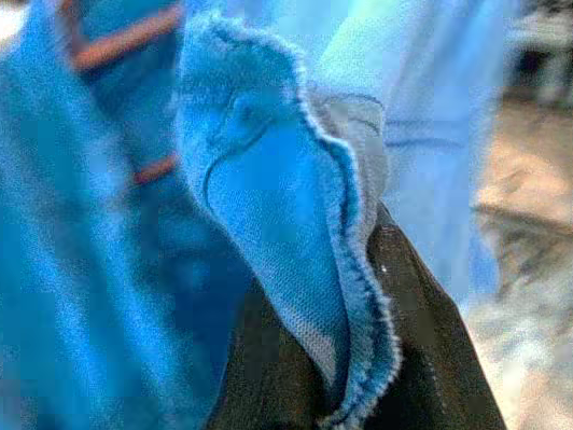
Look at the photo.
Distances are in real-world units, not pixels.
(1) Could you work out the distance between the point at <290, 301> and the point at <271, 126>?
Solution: roughly 2.7 cm
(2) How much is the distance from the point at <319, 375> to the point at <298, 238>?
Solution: roughly 2.0 cm
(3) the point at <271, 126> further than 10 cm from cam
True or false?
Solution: false
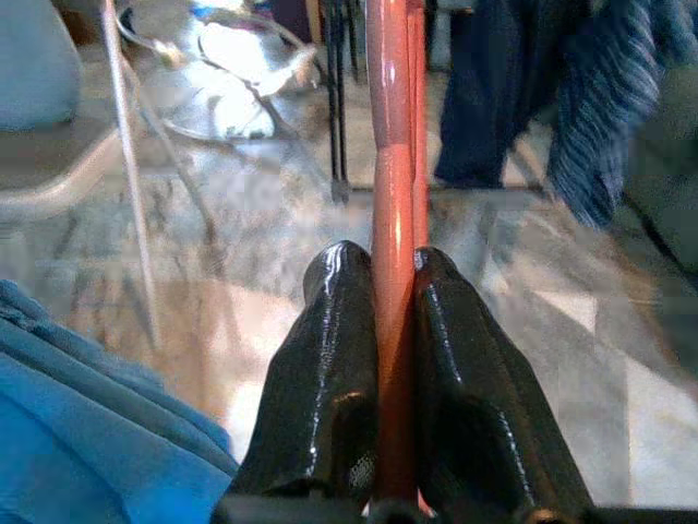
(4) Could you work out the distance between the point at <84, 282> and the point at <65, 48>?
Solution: roughly 53.6 cm
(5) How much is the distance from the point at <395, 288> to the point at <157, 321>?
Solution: roughly 91.5 cm
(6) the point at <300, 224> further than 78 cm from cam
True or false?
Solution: true
